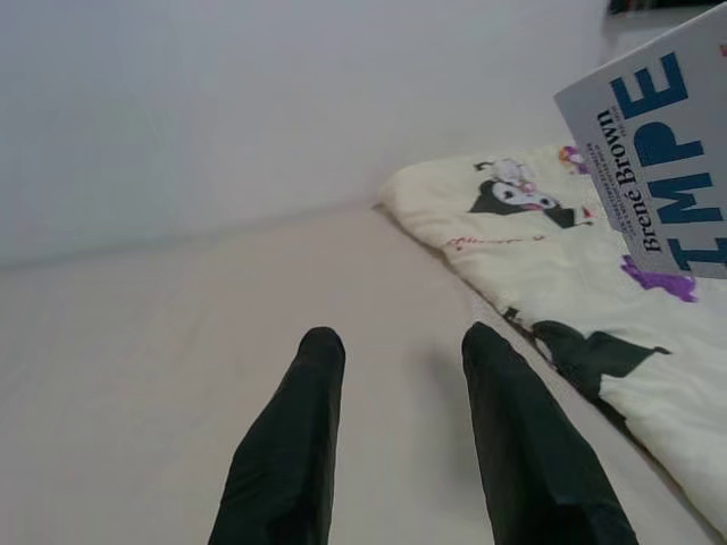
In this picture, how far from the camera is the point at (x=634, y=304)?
That's 0.620 metres.

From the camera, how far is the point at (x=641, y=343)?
Somewhere near 0.557 metres.

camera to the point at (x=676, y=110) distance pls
The point at (x=676, y=110) sits about 0.244 metres away.

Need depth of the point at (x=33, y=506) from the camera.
I'd estimate 0.440 metres.

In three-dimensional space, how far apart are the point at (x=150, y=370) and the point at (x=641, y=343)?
Close to 0.605 metres.

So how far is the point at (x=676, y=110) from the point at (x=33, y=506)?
Straight line: 0.604 metres.

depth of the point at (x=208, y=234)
That's 0.849 metres.

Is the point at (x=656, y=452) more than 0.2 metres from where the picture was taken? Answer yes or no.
yes

